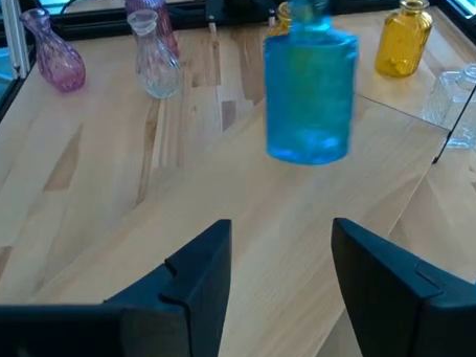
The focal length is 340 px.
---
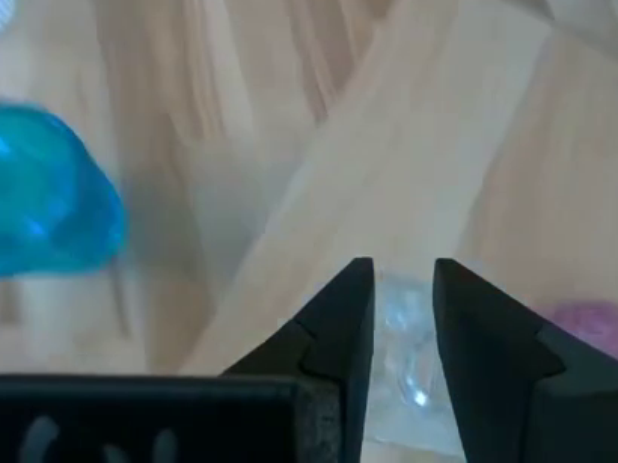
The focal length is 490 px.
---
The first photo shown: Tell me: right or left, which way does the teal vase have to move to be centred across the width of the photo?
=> left
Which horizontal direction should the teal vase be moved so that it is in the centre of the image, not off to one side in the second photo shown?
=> right
